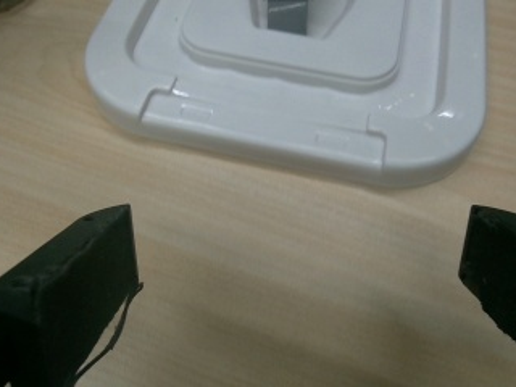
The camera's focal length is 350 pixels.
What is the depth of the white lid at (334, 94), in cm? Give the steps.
Actual size ≈ 15.5 cm
Edge pixels: (95, 94), (484, 94)
Size in the image = 484 − 95 = 389 px
Distance from the camera = focal length × actual size ÷ size in the image = 350 × 15.5 ÷ 389 = 13.9 cm
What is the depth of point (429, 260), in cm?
12.2
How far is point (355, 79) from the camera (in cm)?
14.5
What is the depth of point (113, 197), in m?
0.13
